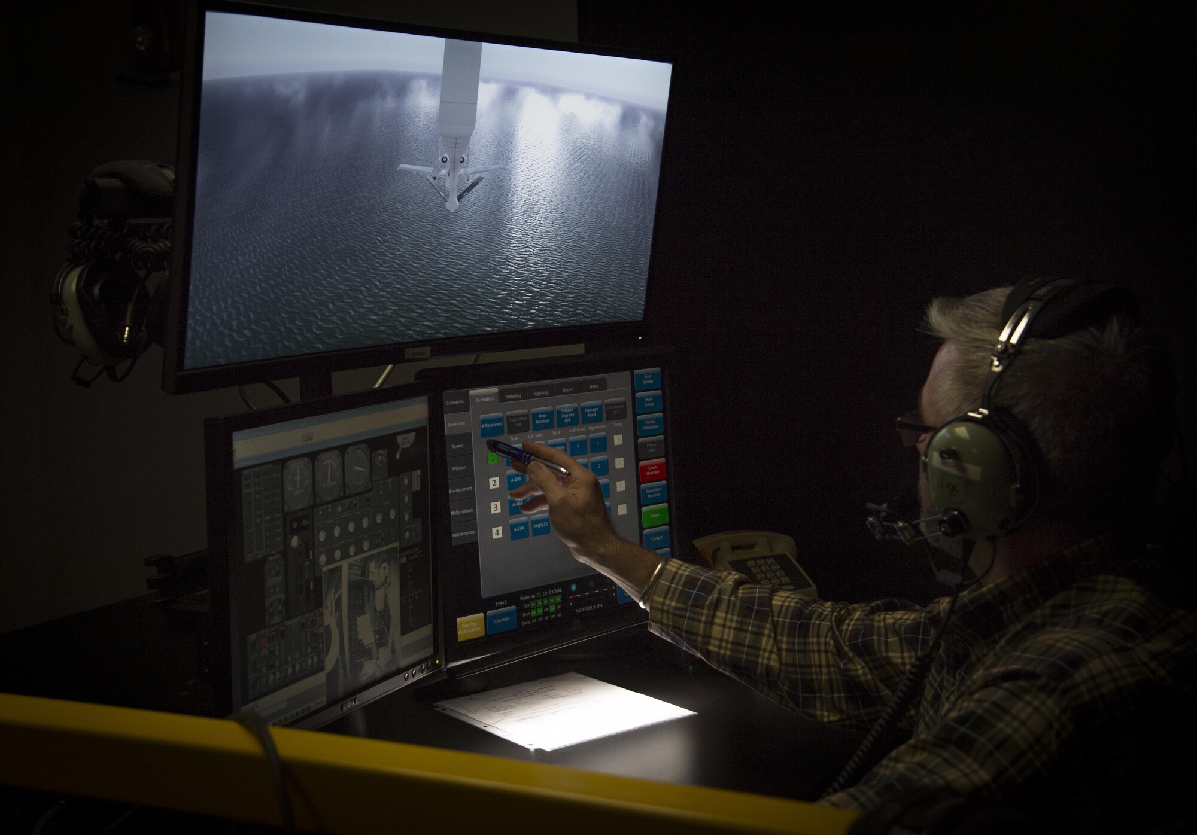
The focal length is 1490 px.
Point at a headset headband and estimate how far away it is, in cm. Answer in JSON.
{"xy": [1051, 316], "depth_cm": 119.1}
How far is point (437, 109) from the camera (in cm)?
139.8
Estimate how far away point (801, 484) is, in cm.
187.0
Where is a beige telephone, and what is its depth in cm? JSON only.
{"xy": [758, 558], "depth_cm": 168.3}
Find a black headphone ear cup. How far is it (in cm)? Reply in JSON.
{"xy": [109, 311], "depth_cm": 140.0}
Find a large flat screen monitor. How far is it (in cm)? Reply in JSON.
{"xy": [322, 554], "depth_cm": 130.9}
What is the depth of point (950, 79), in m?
1.72
